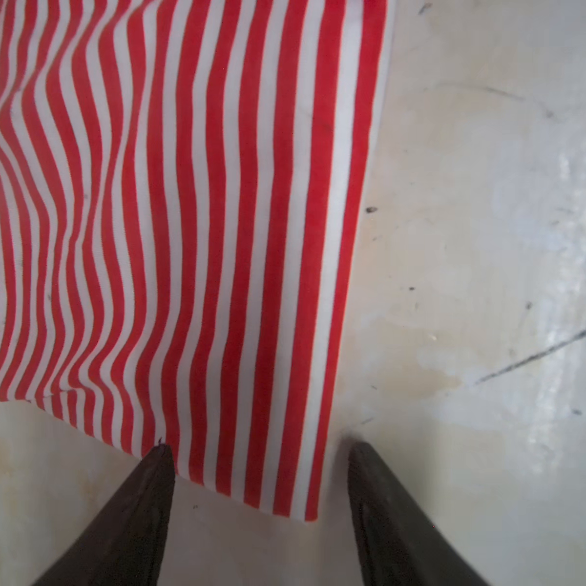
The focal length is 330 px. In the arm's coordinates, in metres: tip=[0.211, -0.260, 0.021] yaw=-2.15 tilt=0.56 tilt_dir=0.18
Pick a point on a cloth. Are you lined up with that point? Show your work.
Cloth: at (103, 165)
Spot straight below the gripper: (263, 456)
Gap right in the image ≈ -0.054 m
Gap up in the image ≈ 0.086 m
Image right, in the arm's axes = (cos(yaw), sin(yaw)) = (cos(-2.15), sin(-2.15)) = (-0.547, -0.837)
Image up, in the arm's axes = (-sin(yaw), cos(yaw)) = (0.837, -0.547)
Move = gap right · image right + gap up · image up = -0.054 · (-0.547, -0.837) + 0.086 · (0.837, -0.547) = (0.102, -0.002) m
New position = tip + move = (0.211, -0.260) + (0.102, -0.002) = (0.313, -0.262) m
Distance to move = √(0.102² + (-0.002)²) = 0.102 m
Lined up (within 0.02 m)? 0.102 ≥ 0.02, so no
